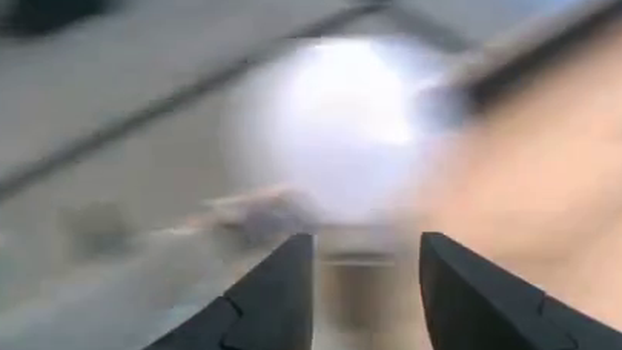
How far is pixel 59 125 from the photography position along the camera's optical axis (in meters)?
1.95

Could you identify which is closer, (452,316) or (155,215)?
(452,316)

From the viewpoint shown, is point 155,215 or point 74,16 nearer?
point 155,215

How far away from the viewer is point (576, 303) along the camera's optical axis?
235 mm

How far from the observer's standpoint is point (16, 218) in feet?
5.33

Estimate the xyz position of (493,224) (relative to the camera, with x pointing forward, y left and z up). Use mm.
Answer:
(273, -101, -28)

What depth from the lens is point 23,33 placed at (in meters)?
2.37

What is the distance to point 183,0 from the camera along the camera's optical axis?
249.8cm

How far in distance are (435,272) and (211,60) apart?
2.10 metres

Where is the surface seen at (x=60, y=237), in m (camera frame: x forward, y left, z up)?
(1.539, 0.766, -0.190)

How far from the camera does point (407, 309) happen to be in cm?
22.7

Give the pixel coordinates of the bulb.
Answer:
(329, 122)

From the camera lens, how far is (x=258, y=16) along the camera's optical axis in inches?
89.27

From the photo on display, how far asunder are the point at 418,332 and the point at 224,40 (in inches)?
82.56

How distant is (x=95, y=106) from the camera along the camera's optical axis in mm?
1989

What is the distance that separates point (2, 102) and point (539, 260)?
2.38 meters

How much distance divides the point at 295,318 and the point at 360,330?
0.498ft

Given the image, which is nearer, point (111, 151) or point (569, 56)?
point (569, 56)
